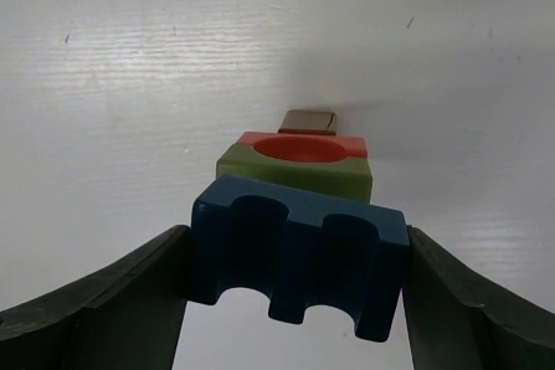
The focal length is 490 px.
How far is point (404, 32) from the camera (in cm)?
28.3
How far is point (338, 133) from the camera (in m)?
0.300
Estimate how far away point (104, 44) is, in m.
0.290
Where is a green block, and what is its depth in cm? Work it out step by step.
Pixel: (345, 178)
Edge pixels: (223, 155), (371, 181)
Size in pixels = sqrt((371 - 223)^2 + (181 - 155)^2) = 150 px
True size: about 5.8 cm
Distance = focal length * true size / size in pixels = 490 * 5.8 / 150 = 18.9 cm
